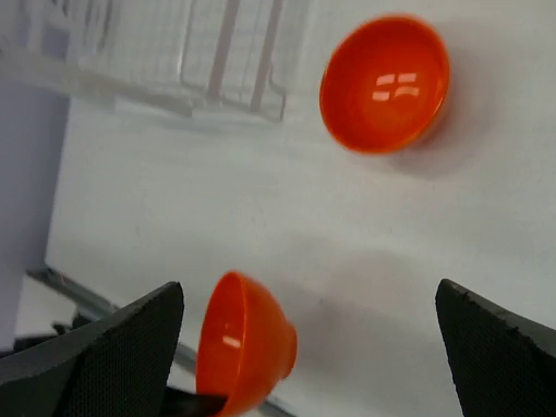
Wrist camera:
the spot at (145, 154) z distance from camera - 624 millimeters
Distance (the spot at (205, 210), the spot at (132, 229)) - 156 millimeters
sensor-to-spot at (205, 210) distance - 534 millimeters
